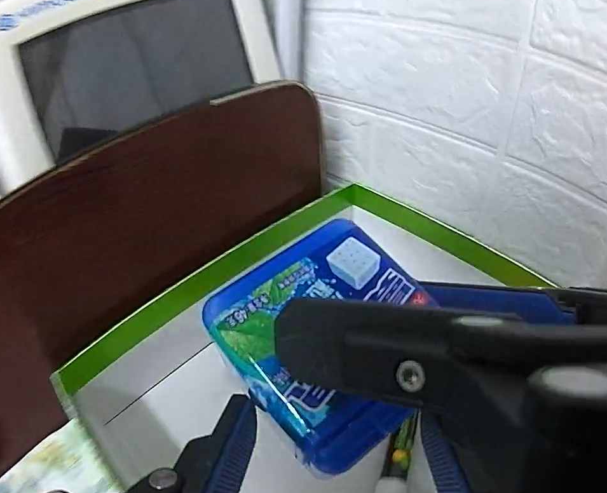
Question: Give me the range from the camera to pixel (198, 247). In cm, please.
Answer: 25.7 centimetres

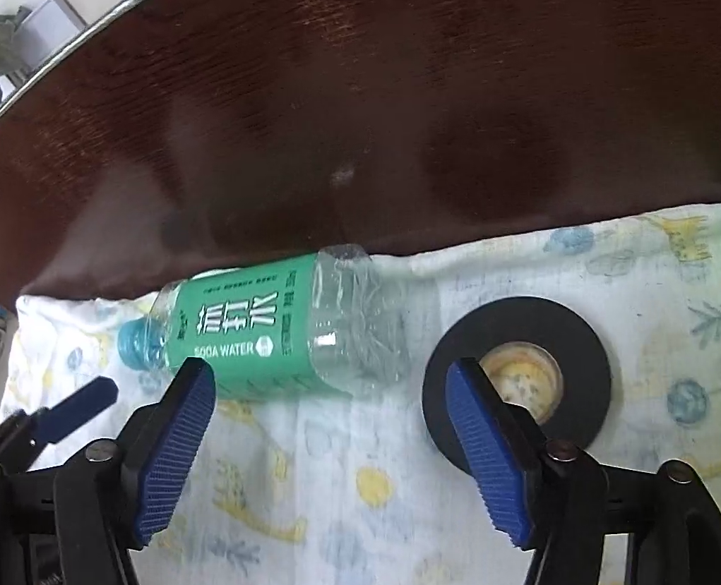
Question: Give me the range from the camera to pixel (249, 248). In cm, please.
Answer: 20.7 centimetres

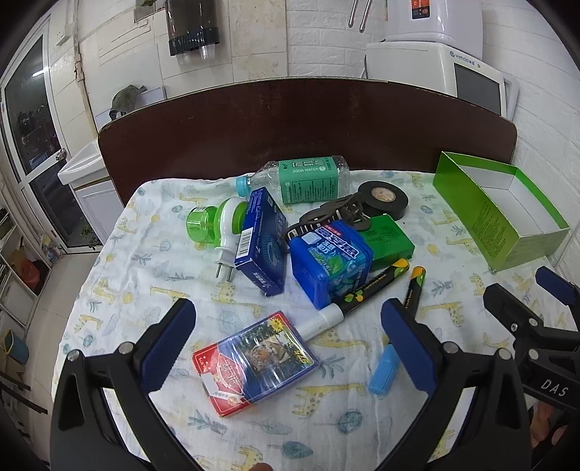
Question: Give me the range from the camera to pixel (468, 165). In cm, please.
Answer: 30.5 centimetres

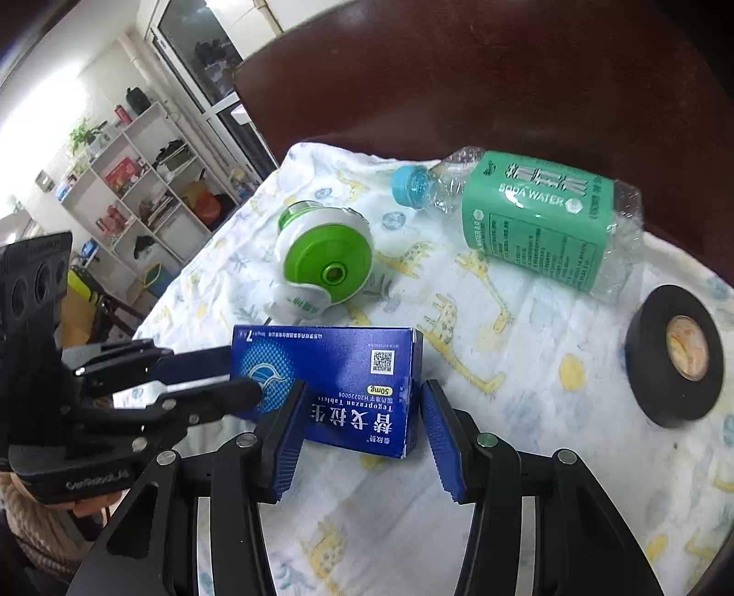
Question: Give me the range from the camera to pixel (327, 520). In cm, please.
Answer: 11.2 centimetres

